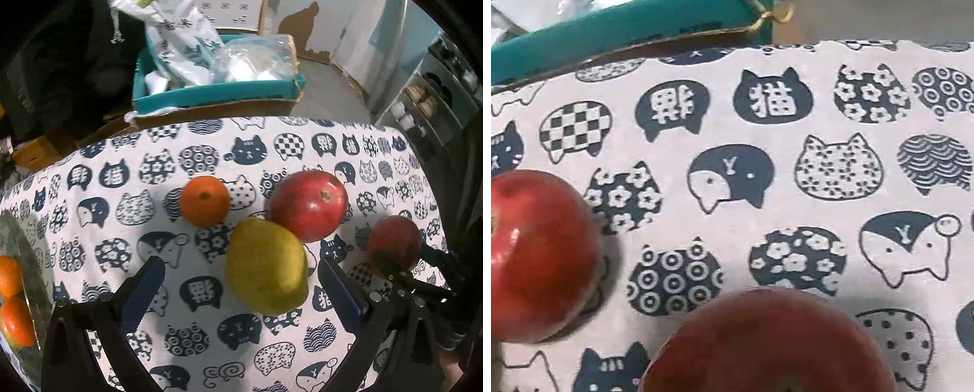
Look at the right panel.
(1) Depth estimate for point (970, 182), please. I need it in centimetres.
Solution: In this image, the depth of point (970, 182) is roughly 18.8 centimetres.
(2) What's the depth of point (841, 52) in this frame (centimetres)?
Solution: The range from the camera to point (841, 52) is 22.3 centimetres.
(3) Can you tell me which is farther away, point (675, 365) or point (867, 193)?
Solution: Measured from the camera, the farther of point (675, 365) and point (867, 193) is point (867, 193).
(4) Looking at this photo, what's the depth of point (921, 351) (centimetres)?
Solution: Point (921, 351) lies at roughly 14.9 centimetres from the camera.
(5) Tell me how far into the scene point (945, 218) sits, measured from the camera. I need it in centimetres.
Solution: The distance between the camera and point (945, 218) comes out to 18.0 centimetres.
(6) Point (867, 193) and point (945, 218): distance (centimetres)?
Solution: As the crow flies, point (867, 193) to point (945, 218) is 3.9 centimetres.
